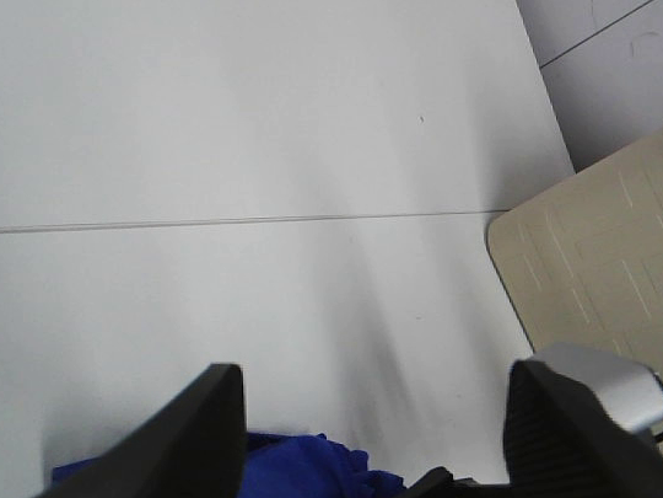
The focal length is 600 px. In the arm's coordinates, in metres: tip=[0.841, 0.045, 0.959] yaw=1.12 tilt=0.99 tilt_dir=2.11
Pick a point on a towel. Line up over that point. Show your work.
Towel: at (296, 483)
Where the gripper would land: (36, 464)
Offset right in the picture ~ 0.114 m
Offset up in the picture ~ -0.006 m
Picture right, in the arm's axes = (cos(yaw), sin(yaw)) = (cos(1.12), sin(1.12)) = (0.436, 0.900)
Picture up, in the arm's axes = (-sin(yaw), cos(yaw)) = (-0.900, 0.436)
Move = offset right * picture right + offset up * picture up = 0.114 * (0.436, 0.900) + (-0.006) * (-0.900, 0.436) = (0.055, 0.100) m
Target = tip + move = (0.841, 0.045) + (0.055, 0.100) = (0.896, 0.145) m
Distance to move = sqrt(0.055**2 + 0.100**2) = 0.114 m
Lined up already (within 0.02 m)? 0.114 >= 0.02, so no
